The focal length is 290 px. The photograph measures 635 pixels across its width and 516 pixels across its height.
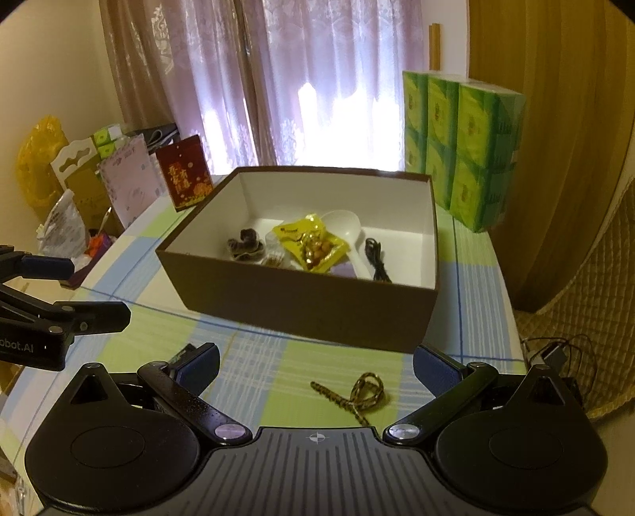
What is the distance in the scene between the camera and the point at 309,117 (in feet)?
4.50

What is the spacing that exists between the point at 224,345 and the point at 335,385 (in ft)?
0.52

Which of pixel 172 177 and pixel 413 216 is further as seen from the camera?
pixel 172 177

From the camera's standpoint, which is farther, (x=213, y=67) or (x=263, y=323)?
(x=213, y=67)

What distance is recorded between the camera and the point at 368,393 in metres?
0.31

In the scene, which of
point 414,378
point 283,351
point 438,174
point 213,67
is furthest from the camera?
point 213,67

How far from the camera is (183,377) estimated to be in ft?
0.31

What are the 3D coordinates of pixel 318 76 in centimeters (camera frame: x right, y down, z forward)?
(0.5, -96.0, 121.2)

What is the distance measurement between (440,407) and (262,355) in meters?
0.32

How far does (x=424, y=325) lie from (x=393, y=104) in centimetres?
128.5

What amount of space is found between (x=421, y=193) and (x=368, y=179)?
89 mm

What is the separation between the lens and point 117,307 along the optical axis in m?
0.15

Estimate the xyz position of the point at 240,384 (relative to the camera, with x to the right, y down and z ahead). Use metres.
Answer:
(-0.094, 0.133, 0.334)

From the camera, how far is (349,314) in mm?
318

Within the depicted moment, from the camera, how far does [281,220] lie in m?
0.57

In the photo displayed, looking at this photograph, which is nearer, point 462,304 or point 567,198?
point 462,304

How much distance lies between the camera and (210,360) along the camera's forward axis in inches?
4.60

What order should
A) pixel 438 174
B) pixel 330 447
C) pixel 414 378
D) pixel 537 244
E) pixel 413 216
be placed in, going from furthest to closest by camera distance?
pixel 537 244, pixel 438 174, pixel 413 216, pixel 414 378, pixel 330 447

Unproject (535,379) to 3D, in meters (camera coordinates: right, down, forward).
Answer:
(0.066, 0.032, 0.068)

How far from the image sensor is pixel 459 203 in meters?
0.50

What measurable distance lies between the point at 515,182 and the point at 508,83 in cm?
24.6

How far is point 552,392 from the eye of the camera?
6.3cm

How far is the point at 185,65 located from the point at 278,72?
0.55m
